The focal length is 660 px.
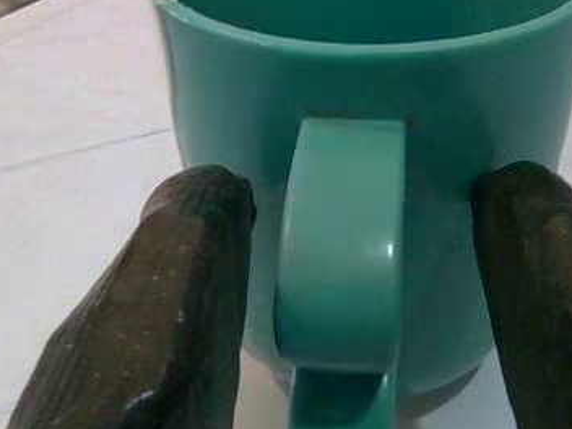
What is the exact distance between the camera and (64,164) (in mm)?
244

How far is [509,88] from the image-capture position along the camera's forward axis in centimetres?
9.6

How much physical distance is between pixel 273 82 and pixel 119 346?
4.8cm

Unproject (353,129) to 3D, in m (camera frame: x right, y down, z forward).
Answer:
(0.010, -0.012, 0.092)

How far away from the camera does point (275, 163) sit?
10.6 centimetres

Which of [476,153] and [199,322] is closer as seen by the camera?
[199,322]

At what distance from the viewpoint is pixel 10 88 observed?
0.964ft

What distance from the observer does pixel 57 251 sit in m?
0.21

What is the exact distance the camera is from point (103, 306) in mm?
67

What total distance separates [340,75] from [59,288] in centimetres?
13.2

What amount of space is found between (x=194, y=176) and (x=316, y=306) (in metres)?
0.03

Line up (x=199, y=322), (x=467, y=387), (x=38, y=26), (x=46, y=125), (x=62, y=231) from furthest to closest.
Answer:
(x=38, y=26)
(x=46, y=125)
(x=62, y=231)
(x=467, y=387)
(x=199, y=322)

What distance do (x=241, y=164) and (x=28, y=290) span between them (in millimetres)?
110

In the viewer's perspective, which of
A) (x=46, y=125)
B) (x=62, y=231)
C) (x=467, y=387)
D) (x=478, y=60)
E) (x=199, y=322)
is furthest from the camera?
(x=46, y=125)

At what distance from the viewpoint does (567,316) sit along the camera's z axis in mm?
63

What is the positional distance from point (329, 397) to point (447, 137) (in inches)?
1.61

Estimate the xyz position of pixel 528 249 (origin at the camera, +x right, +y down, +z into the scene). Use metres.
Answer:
(0.028, 0.004, 0.076)

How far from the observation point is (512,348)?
8.1 centimetres

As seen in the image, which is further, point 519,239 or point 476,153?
point 476,153

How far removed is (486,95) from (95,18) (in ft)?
0.99

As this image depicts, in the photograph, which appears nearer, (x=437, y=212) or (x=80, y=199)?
(x=437, y=212)

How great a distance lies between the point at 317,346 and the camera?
0.259 feet

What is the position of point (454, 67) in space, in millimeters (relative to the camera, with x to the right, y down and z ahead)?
(24, -21, 90)
